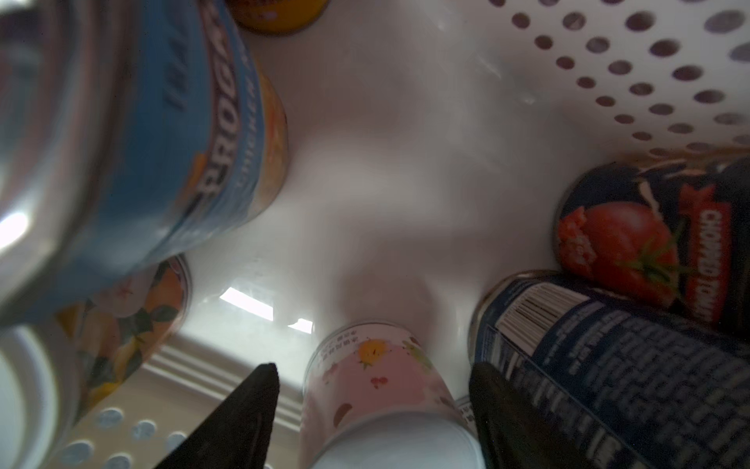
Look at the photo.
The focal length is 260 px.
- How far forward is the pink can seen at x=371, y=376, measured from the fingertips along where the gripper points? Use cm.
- The pink can seen at x=371, y=376: 0.9 cm.
